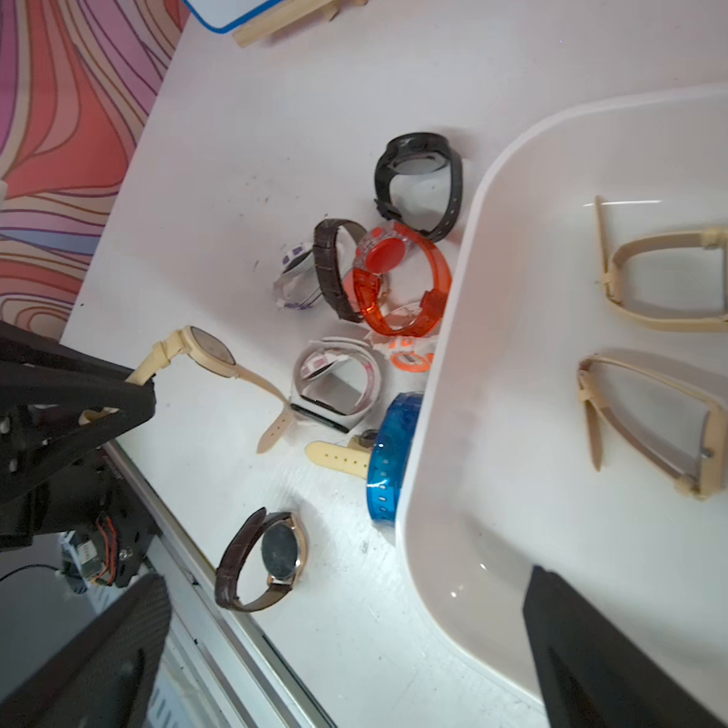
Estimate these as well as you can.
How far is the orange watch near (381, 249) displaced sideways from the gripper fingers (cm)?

1.7 centimeters to the right

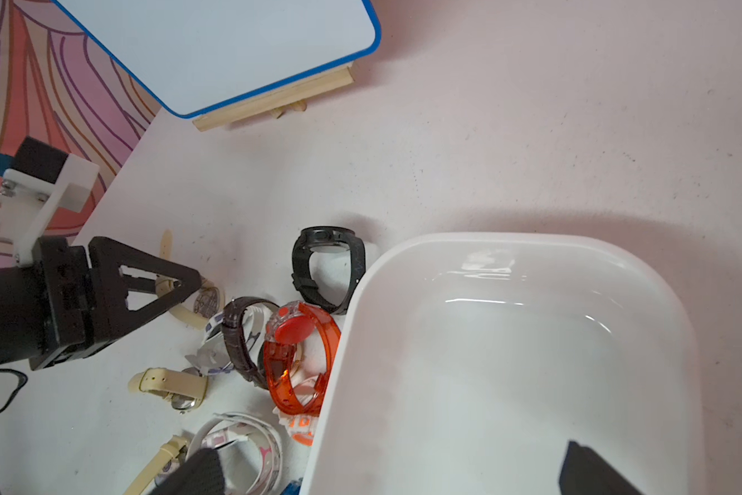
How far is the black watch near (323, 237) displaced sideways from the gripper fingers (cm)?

6.0 centimeters to the left

